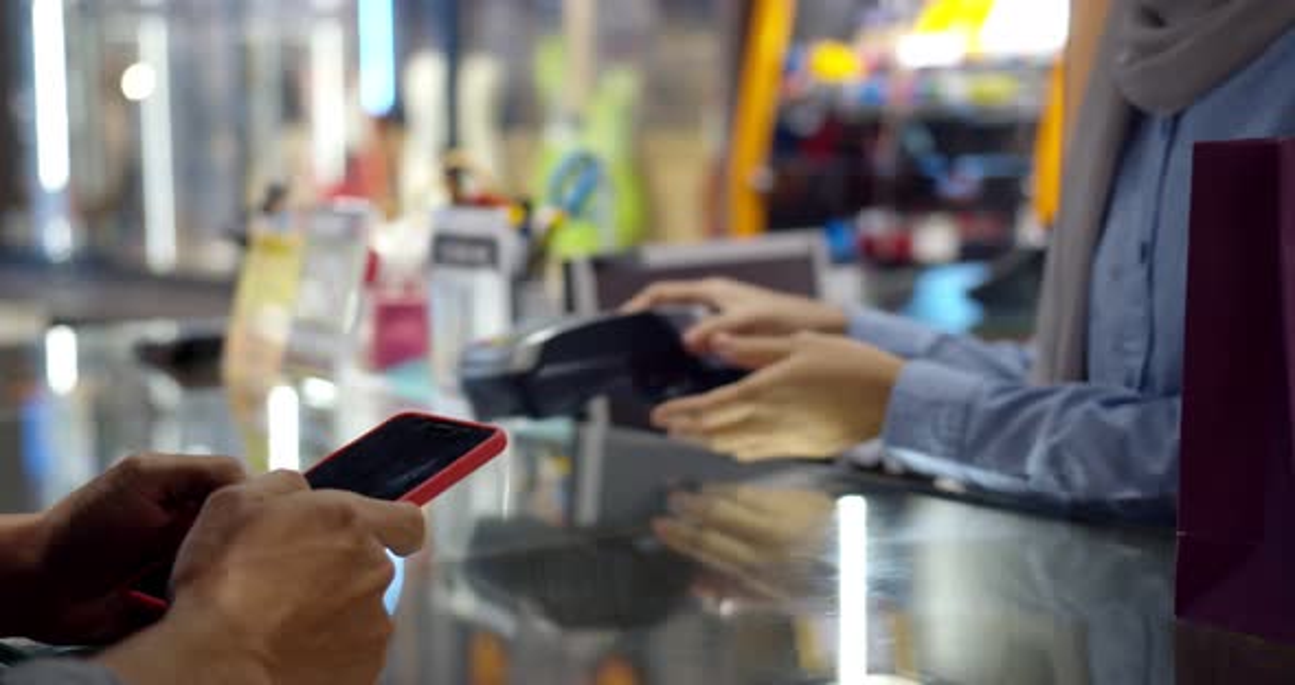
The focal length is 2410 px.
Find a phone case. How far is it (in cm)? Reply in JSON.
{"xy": [413, 495], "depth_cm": 74.5}
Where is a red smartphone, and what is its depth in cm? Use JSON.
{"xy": [385, 470], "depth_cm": 76.9}
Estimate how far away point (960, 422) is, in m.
0.956
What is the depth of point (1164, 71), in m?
0.889
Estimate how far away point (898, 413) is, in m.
0.966
